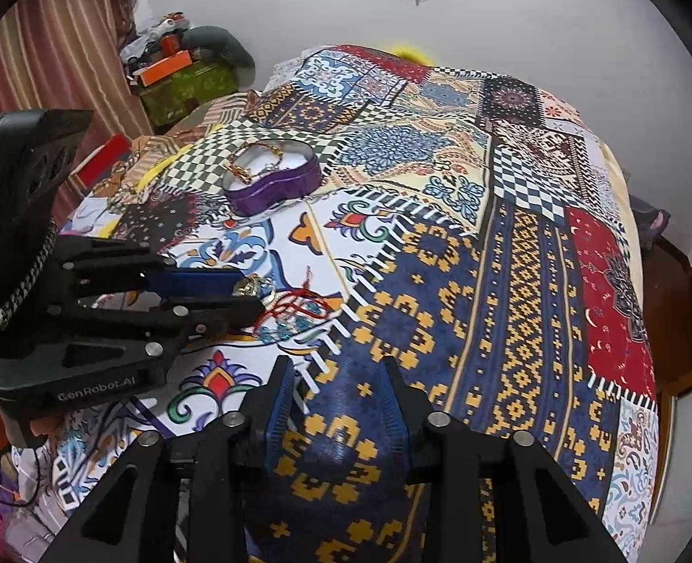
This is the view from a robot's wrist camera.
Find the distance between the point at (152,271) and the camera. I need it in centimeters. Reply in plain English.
The z-distance from the camera to the point at (152,271) is 13.2 centimeters.
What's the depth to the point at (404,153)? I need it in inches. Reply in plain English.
The distance from the camera to the point at (404,153) is 11.7 inches.
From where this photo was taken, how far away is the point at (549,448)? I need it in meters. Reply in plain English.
The z-distance from the camera to the point at (549,448) is 0.101 meters.
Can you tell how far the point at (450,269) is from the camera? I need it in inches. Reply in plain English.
In this image, the depth of the point at (450,269) is roughly 7.1 inches.
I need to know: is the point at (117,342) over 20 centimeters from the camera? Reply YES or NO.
NO
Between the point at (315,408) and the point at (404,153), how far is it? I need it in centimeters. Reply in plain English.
The segment joining the point at (404,153) and the point at (315,408) has a length of 28.2 centimeters.
